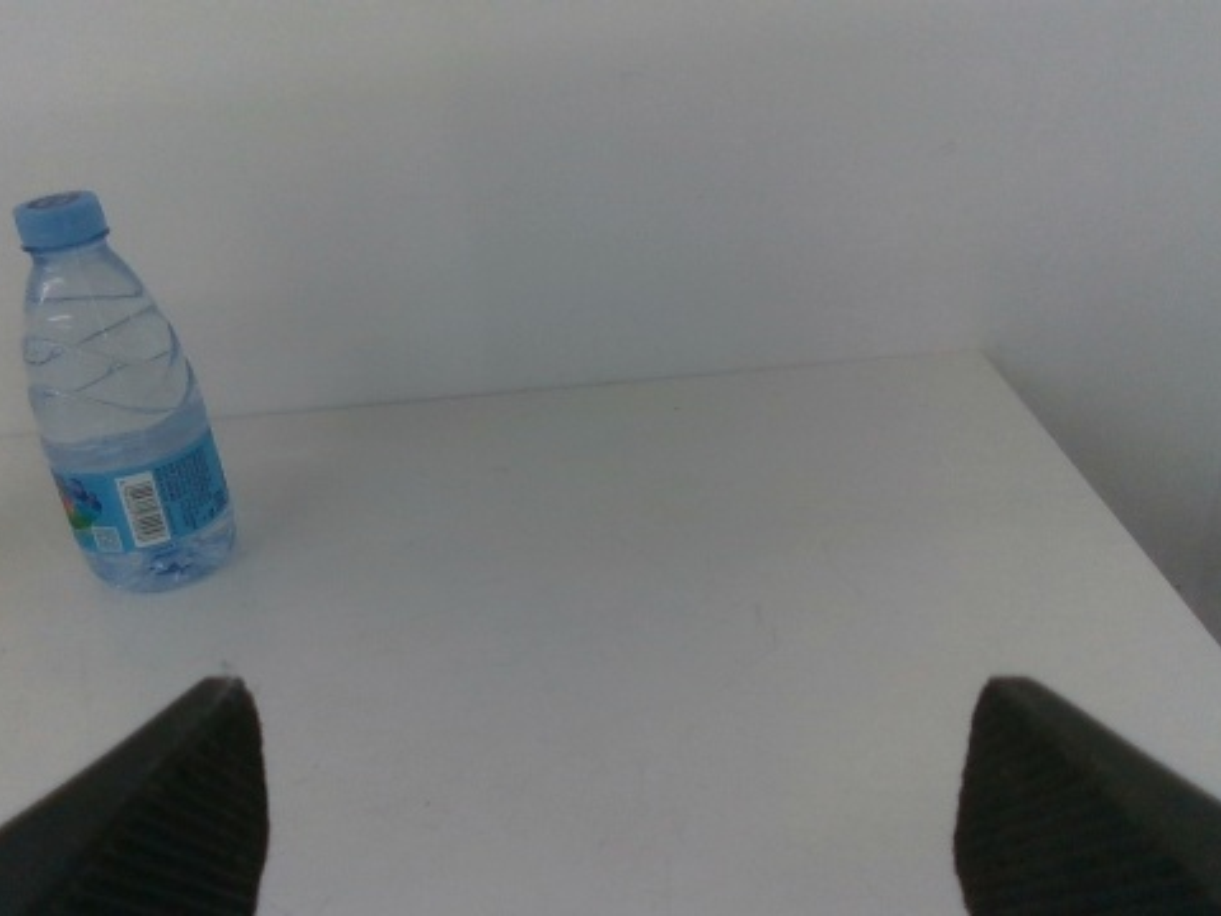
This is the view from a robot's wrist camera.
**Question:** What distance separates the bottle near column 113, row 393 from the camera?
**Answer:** about 45.9 centimetres

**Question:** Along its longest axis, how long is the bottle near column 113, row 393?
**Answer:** about 16.8 centimetres

